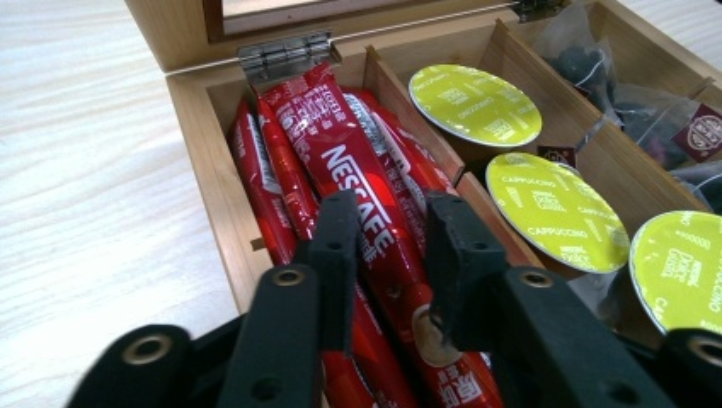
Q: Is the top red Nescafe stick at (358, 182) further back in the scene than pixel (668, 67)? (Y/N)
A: N.
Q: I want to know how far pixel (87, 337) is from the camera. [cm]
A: 15.3 centimeters.
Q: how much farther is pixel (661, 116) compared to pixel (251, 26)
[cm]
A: 4.0 centimeters.
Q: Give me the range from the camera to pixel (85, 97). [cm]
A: 22.6 centimeters.
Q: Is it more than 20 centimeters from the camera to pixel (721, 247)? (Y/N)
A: N.
